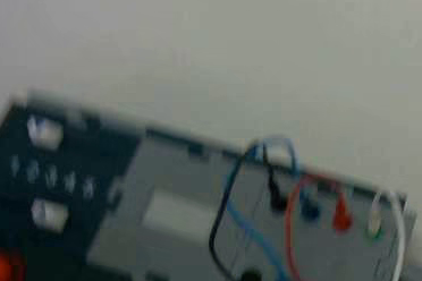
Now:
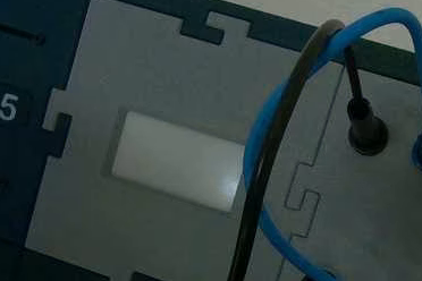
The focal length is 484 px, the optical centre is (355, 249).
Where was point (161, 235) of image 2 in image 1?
[166, 252]
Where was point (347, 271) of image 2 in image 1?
[266, 269]
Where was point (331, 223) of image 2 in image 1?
[258, 246]
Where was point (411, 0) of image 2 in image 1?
[315, 149]
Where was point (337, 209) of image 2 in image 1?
[262, 238]
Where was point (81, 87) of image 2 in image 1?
[131, 179]
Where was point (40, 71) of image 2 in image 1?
[109, 170]
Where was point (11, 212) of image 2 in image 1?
[81, 241]
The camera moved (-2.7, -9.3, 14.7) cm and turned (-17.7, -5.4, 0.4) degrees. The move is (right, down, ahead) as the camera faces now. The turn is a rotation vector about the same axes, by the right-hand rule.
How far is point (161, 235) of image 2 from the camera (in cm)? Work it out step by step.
Same point in image 1: (166, 252)
Lens distortion: small
Corrected for the turn = (166, 252) rotated by (17.7, 5.4, -0.4) degrees = (209, 101)
Disparity in y = 101 − 235 = -134 px
Pixels from centre = 101 − 249 = -148 px
Depth = (focal length × move down − pixels from centre × move ahead) / disparity = (484 × (-9.3) − (-148) × 14.7) / (-134) = (-4501.2 − (-2175.6)) / (-134) = -2325.6 / (-134) = 17.4 cm
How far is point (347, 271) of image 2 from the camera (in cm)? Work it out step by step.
Same point in image 1: (266, 269)
Lens distortion: small
Corrected for the turn = (266, 269) rotated by (17.7, 5.4, -0.4) degrees = (310, 117)
Disparity in y = 117 − 271 = -154 px
Pixels from centre = 117 − 249 = -132 px
Depth = (focal length × move down − pixels from centre × move ahead) / disparity = (484 × (-9.3) − (-132) × 14.7) / (-154) = (-4501.2 − (-1940.4)) / (-154) = -2560.8 / (-154) = 16.6 cm
